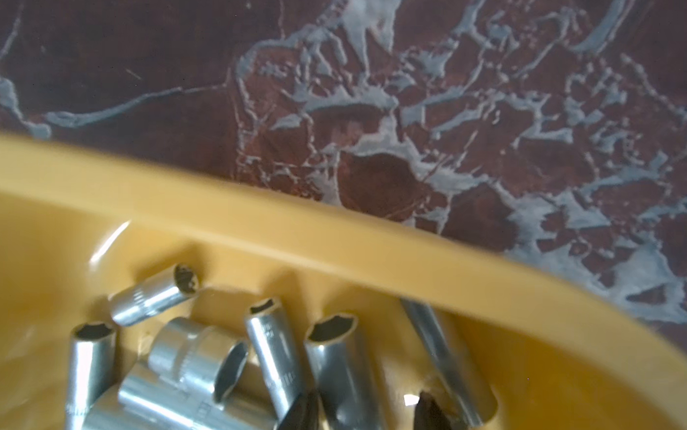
<question>Does the spot at pixel (197,78) fall at a range of less than 2.4 in from the camera? Answer yes or no.</question>
<answer>No</answer>
<question>Find the distance between the storage box at (255,217) and the spot at pixel (253,137). No need to be exact.</question>
<answer>3 in</answer>
<question>Looking at this photo, is the storage box at (255,217) farther from the camera than the spot at pixel (460,61)? Answer yes or no.</question>
<answer>No</answer>
<question>Which of these is closer to the viewer: the spot at pixel (47,360) or the spot at pixel (650,170)?</question>
<answer>The spot at pixel (650,170)</answer>
